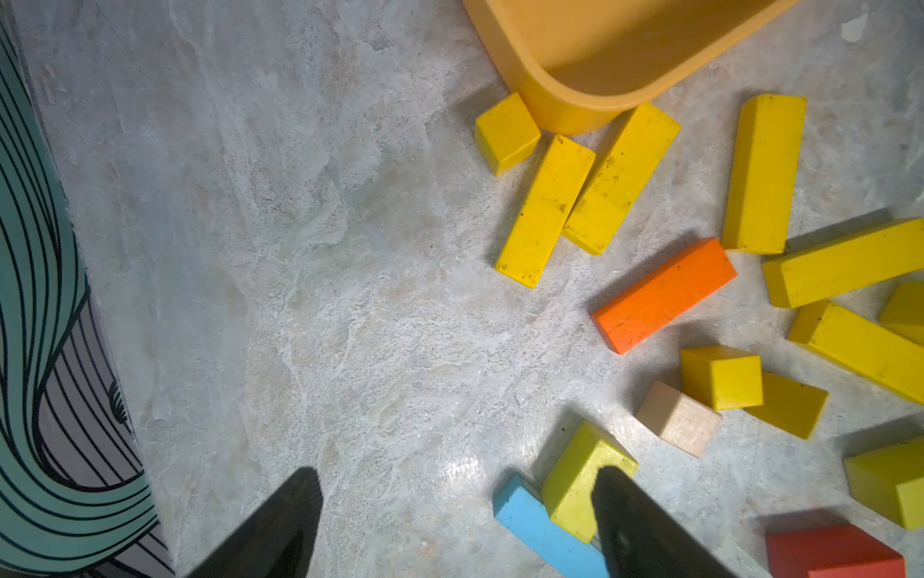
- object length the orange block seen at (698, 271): 91 millimetres
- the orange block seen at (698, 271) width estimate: 31 millimetres
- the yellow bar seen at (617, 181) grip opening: 31 millimetres
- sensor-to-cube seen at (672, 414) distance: 196 millimetres
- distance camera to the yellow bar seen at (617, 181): 206 millimetres
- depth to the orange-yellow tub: 215 millimetres
